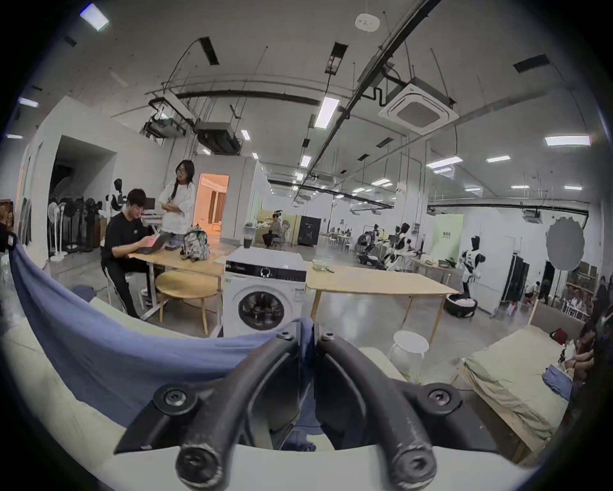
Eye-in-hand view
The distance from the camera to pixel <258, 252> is 1.61 m.
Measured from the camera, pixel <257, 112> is 5.68 m away.
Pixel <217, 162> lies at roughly 5.50 m from the camera.
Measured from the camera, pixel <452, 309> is 2.58 m away.
